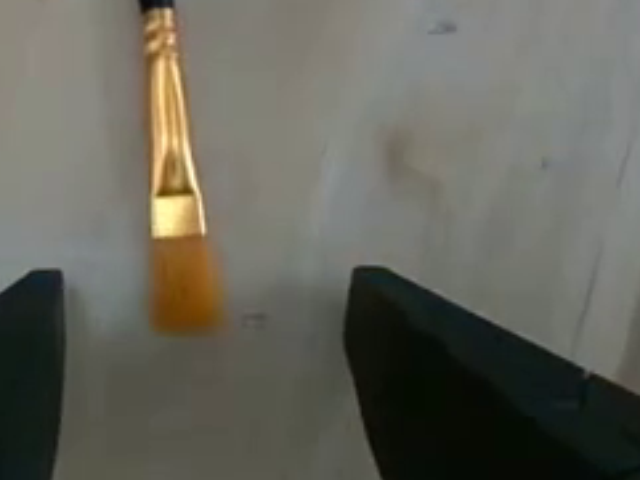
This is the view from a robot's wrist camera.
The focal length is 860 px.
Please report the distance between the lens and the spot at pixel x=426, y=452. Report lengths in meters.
0.091 meters

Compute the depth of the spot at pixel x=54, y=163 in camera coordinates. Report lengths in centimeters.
11.1 centimeters

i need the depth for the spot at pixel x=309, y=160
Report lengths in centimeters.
11.8 centimeters

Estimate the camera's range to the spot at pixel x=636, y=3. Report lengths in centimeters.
13.0 centimeters

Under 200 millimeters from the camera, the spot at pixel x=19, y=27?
yes

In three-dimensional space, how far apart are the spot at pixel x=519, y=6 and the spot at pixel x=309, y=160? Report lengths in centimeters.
3.8 centimeters

